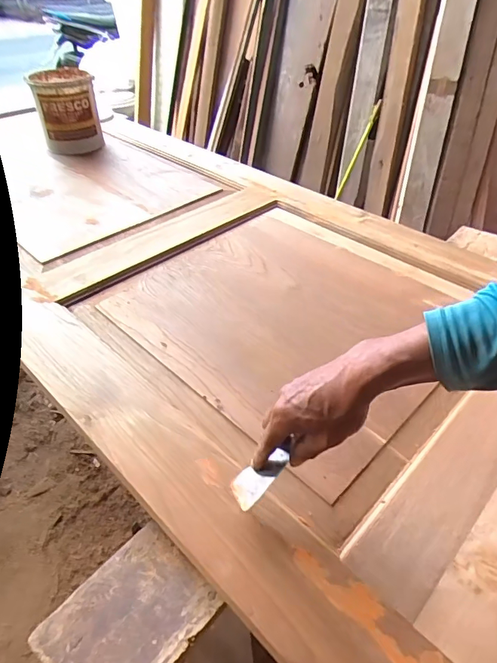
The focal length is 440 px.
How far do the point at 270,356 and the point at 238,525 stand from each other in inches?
10.50

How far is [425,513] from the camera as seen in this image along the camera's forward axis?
0.497 metres

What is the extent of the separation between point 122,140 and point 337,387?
133.9 cm

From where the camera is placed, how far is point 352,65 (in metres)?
1.999

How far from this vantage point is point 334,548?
1.560 feet

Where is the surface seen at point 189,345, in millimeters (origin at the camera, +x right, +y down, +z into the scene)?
(-94, 22, 707)

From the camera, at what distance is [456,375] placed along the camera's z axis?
0.382 metres

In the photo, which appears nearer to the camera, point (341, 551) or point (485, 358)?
point (485, 358)

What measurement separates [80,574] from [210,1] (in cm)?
263.8

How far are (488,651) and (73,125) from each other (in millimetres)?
1480

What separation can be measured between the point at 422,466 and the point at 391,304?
0.316 metres

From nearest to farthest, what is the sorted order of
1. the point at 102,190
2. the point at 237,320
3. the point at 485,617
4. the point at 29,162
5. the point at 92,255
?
1. the point at 485,617
2. the point at 237,320
3. the point at 92,255
4. the point at 102,190
5. the point at 29,162

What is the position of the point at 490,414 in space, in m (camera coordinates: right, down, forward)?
(0.323, 0.111, 0.588)

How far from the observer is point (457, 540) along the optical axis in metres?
0.477

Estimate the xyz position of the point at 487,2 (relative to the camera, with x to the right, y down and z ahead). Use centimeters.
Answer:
(100.2, -138.3, 185.0)

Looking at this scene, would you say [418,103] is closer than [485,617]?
No

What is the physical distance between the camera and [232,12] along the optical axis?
7.856 ft

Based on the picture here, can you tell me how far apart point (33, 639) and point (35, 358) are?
37.6cm

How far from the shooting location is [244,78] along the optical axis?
2.485 meters

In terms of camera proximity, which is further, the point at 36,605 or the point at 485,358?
the point at 36,605

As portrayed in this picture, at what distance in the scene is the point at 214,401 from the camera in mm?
623

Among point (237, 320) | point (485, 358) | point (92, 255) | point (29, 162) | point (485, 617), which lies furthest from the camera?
point (29, 162)

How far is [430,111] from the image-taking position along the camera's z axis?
1.842 meters
